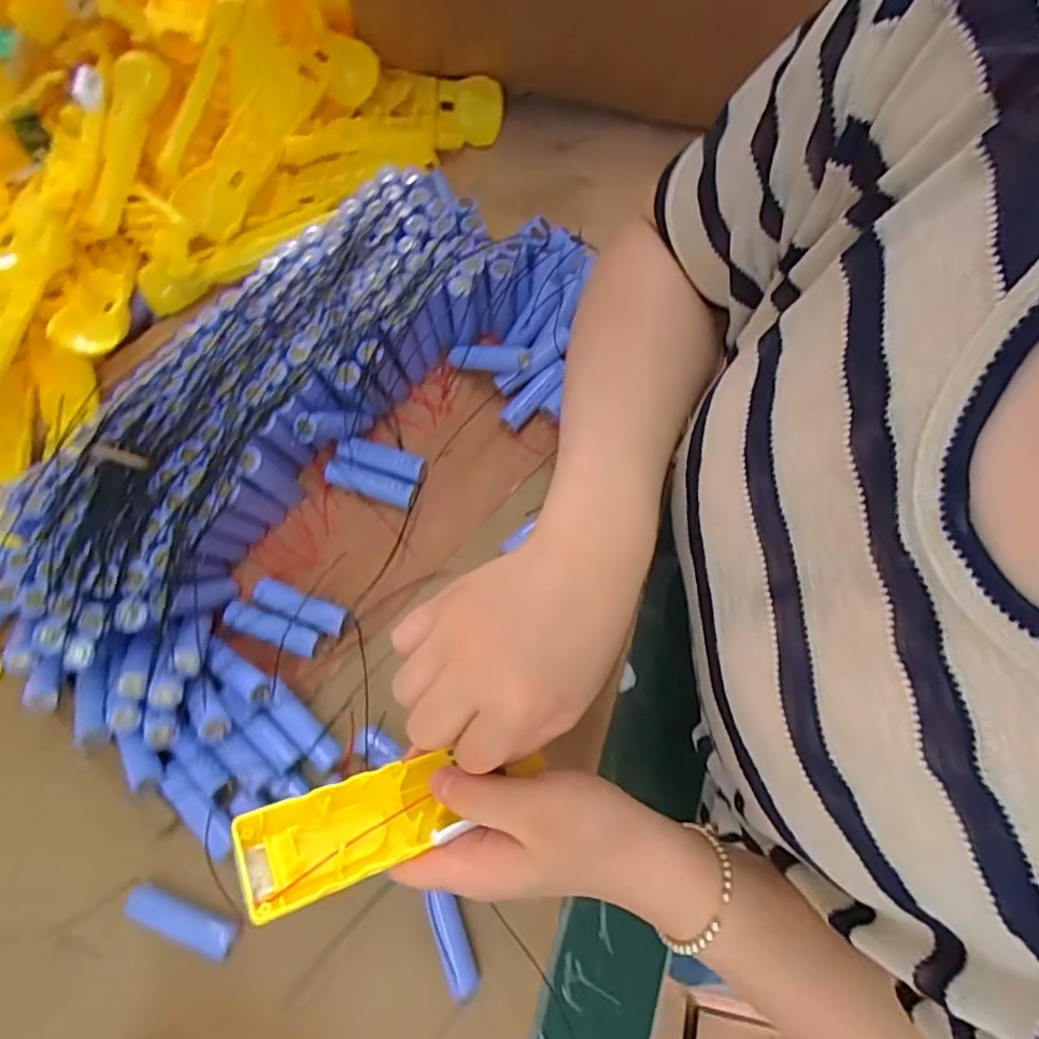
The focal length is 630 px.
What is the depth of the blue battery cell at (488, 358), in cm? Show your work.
Edge pixels: (447, 359), (529, 359)
Physical size ≈ 6.1 cm
Size in the image = 529 - 447 = 82 px
Depth = focal length * physical size / size in the image = 630 * 6.1 / 82 = 46.9 cm
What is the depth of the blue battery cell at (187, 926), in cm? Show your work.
Edge pixels: (126, 897), (232, 947)
Physical size ≈ 6.9 cm
Size in the image = sqrt((232 - 126)^2 + (947 - 897)^2) = 117 px
Depth = focal length * physical size / size in the image = 630 * 6.9 / 117 = 37.2 cm
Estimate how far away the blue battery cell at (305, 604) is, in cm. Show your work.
Edge pixels: (254, 586), (346, 626)
Physical size ≈ 6.7 cm
Size in the image = sqrt((346 - 254)^2 + (626 - 586)^2) = 100 px
Depth = focal length * physical size / size in the image = 630 * 6.7 / 100 = 42.2 cm
